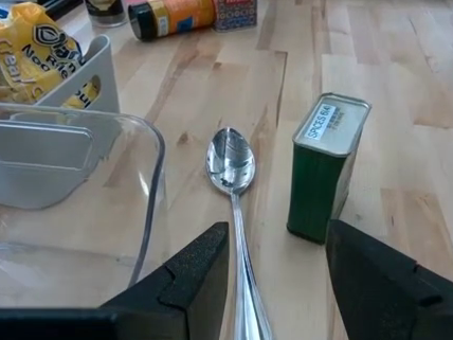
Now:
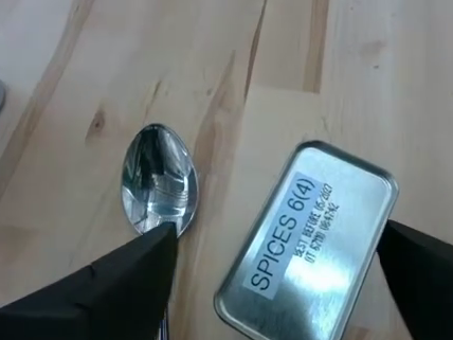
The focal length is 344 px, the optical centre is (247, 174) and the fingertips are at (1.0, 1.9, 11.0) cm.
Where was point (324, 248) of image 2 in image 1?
[340, 125]
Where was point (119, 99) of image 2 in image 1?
[196, 127]
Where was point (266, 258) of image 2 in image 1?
[313, 128]
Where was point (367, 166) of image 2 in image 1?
[355, 101]
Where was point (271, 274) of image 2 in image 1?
[317, 132]
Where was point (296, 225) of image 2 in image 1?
[325, 119]
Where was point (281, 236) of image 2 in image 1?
[319, 122]
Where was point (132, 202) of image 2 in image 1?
[214, 159]
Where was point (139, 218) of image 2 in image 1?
[219, 171]
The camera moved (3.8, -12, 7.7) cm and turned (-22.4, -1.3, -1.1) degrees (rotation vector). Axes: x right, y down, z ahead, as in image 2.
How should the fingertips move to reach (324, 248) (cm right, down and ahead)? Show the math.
Match in image 1: (340, 125)
Lens distortion: small
With the camera's turn undone = (340, 125) rotated by (22.4, 1.3, 1.1) degrees = (366, -27)
Shift in y = -27 − 248 = -275 px
Pixels from centre = -27 − 174 = -201 px
Depth = (focal length × move down − pixels from centre × move ahead) ÷ shift = (344 × (-12) − (-201) × 7.7) ÷ (-275) = (-4128 − (-1547.7)) ÷ (-275) = -2580.3 ÷ (-275) = 9.4 cm
Right of the camera = (x − centre x) × depth ÷ focal length = (324 − 247) × 9.4 ÷ 344 = 2.1 cm
Down from the camera = (y − centre y) × depth ÷ focal length = (248 − 174) × 9.4 ÷ 344 = 2.0 cm
From the fingertips = (right, down, depth) − fingertips = (2.1, 2.0, 9.4) − (1.0, 1.9, 11.0) = (1.1, 0.1, -1.6) cm
If I closed now, would that point be between the fingertips? yes
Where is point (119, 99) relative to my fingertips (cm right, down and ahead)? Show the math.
Match in image 1: (196, 127)
Lens distortion: small
With the camera's turn undone = (196, 127) rotated by (22.4, 1.3, 1.1) degrees = (200, -27)
Shift in y = -27 − 99 = -126 px
Pixels from centre = -27 − 174 = -201 px
Depth = (focal length × move down − pixels from centre × move ahead) ÷ shift = (344 × (-12) − (-201) × 7.7) ÷ (-126) = (-4128 − (-1547.7)) ÷ (-126) = -2580.3 ÷ (-126) = 20.5 cm
Right of the camera = (x − centre x) × depth ÷ focal length = (119 − 247) × 20.5 ÷ 344 = -7.6 cm
Down from the camera = (y − centre y) × depth ÷ focal length = (99 − 174) × 20.5 ÷ 344 = -4.5 cm
From the fingertips = (right, down, depth) − fingertips = (-7.6, -4.5, 20.5) − (1.0, 1.9, 11.0) = (-8.6, -6.4, 9.5) cm
If I closed now, would that point be between the fingertips? no
